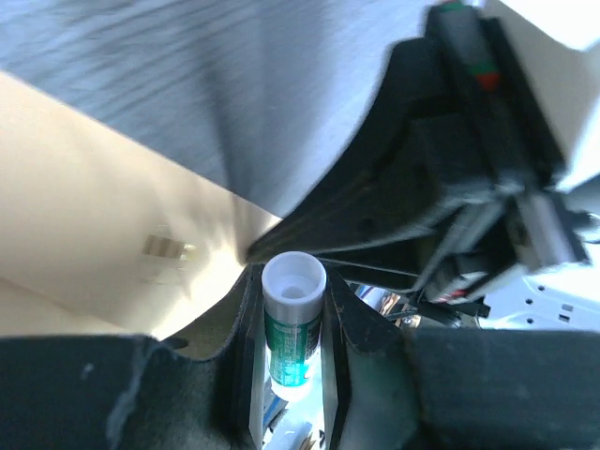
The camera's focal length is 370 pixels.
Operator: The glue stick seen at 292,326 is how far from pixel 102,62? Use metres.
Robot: 0.088
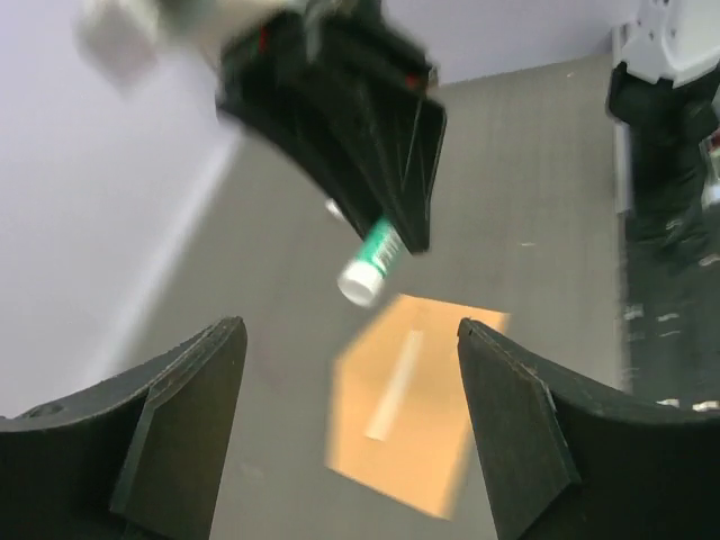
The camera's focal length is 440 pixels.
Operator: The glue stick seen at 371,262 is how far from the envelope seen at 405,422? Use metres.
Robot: 0.295
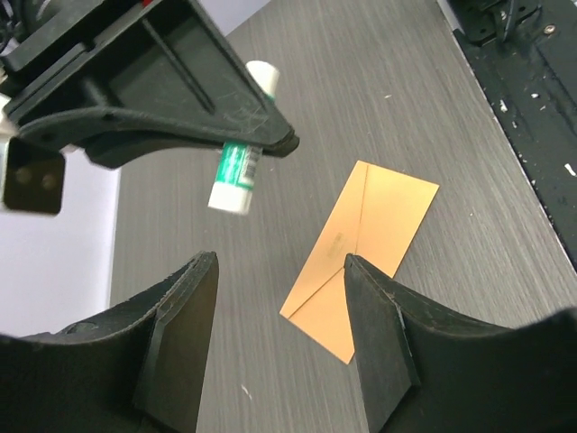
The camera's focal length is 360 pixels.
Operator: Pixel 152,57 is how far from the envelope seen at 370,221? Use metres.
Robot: 0.309
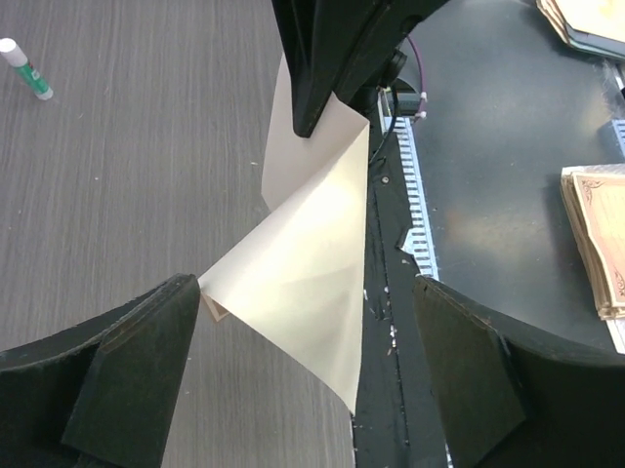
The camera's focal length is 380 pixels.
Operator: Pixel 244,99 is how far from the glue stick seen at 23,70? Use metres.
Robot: 0.259
